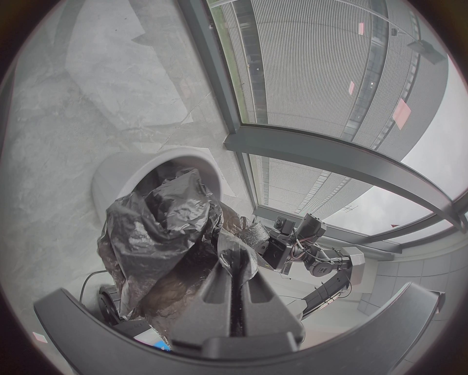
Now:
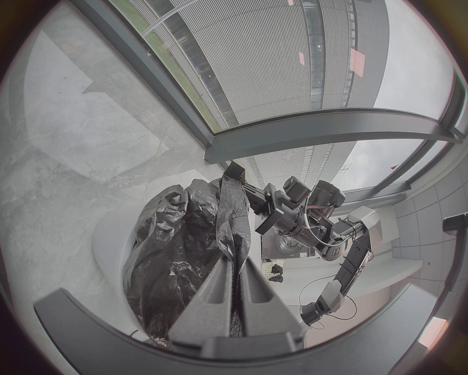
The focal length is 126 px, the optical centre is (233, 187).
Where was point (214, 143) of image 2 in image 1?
[239, 132]
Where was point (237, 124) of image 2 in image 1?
[266, 123]
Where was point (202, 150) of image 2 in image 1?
[225, 134]
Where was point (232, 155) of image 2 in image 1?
[251, 149]
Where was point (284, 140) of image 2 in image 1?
[304, 155]
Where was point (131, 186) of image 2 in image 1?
[149, 139]
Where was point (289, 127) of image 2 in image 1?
[314, 146]
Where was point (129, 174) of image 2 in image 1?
[151, 128]
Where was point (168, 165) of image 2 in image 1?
[189, 135]
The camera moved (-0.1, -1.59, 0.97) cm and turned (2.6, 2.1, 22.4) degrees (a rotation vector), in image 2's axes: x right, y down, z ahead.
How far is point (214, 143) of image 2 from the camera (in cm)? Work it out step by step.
In image 1: (239, 132)
Lens distortion: small
Corrected for the turn = (239, 132) rotated by (-2.6, -2.1, -22.4) degrees = (214, 141)
Shift in y = 141 - 143 = -2 px, too small to triangulate
Estimated depth ~ 66.4 cm
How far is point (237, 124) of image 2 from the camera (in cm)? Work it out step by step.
In image 1: (266, 123)
Lens distortion: too large to triangulate
Estimated depth ~ 64.7 cm
